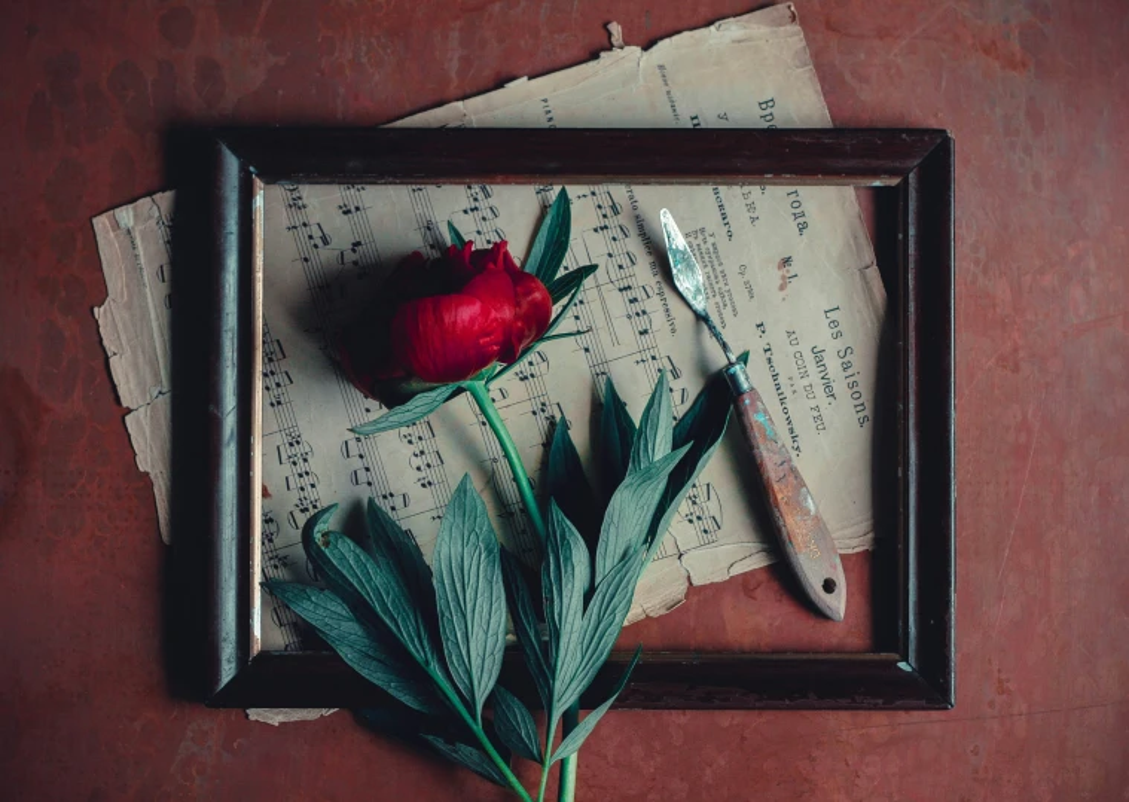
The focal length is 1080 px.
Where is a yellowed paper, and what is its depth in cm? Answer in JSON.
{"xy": [142, 329], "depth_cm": 48.1}
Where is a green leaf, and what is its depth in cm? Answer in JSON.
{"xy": [470, 595], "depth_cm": 43.8}
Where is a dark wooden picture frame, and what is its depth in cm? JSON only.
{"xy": [557, 164], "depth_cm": 47.1}
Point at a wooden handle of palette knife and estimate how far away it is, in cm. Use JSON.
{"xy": [793, 511], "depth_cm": 47.1}
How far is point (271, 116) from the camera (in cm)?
48.5
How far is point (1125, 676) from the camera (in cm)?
49.0
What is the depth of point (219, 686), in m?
0.468
